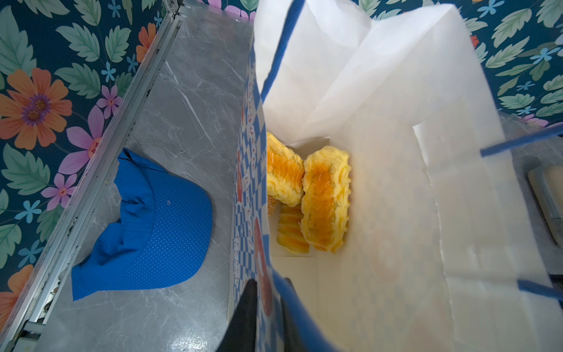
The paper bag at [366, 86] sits 19 cm from the gripper's fingertips.
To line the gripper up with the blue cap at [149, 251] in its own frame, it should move 17 cm to the left and 13 cm down.
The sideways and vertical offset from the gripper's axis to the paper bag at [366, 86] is 10 cm to the right and 8 cm up.
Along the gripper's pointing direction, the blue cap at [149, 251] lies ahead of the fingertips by 15 cm.
